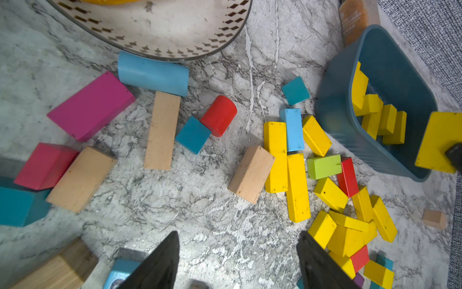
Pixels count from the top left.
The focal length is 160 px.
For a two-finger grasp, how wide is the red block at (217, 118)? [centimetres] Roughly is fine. About 3 centimeters.
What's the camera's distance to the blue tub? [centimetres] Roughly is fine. About 30 centimeters.
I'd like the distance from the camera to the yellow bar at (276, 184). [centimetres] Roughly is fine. About 21 centimeters.
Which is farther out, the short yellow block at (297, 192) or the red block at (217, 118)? The short yellow block.
